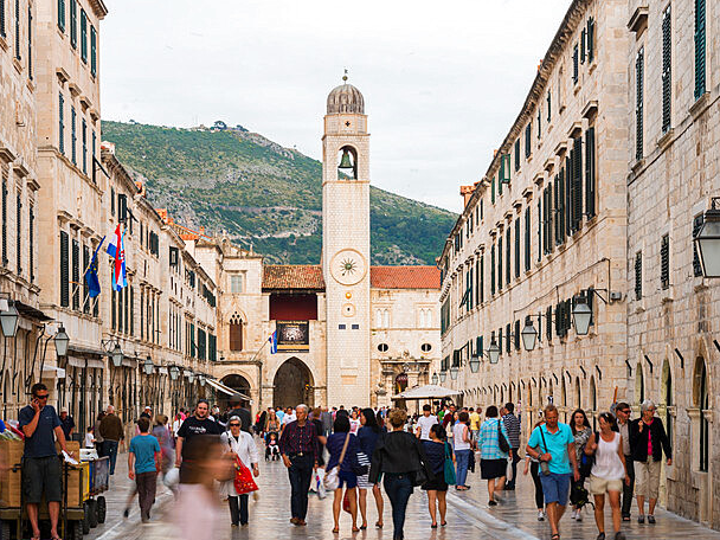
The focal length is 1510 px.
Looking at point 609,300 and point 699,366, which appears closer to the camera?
point 699,366

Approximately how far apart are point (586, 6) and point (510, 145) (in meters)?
17.3

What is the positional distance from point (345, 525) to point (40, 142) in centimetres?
1841

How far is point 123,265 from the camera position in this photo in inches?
1777

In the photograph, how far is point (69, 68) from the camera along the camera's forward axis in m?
41.3

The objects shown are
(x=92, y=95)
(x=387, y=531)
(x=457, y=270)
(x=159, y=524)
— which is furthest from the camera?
(x=457, y=270)

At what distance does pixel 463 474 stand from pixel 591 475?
13.7 m

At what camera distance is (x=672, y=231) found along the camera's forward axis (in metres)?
24.6

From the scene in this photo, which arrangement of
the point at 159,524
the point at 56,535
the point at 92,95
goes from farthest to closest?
the point at 92,95 → the point at 56,535 → the point at 159,524

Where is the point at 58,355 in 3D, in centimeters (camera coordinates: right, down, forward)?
(-678, 193, 3364)

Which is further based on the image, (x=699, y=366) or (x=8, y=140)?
(x=8, y=140)

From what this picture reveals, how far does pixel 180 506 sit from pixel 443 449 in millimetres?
14113

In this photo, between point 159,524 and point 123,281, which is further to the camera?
point 123,281

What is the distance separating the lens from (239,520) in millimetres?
22479

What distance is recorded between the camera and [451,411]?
36.4m

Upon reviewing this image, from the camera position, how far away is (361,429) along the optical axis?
71.6ft

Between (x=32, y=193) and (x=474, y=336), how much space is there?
31940 millimetres

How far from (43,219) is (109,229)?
14157mm

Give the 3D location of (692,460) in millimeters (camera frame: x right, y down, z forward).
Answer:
(5034, 2884, 23115)

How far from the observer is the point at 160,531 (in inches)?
373

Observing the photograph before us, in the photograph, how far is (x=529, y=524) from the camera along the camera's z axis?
22.9 m

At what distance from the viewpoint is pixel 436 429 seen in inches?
981

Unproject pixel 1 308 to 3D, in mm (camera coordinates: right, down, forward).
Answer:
(-6202, 668, 25826)
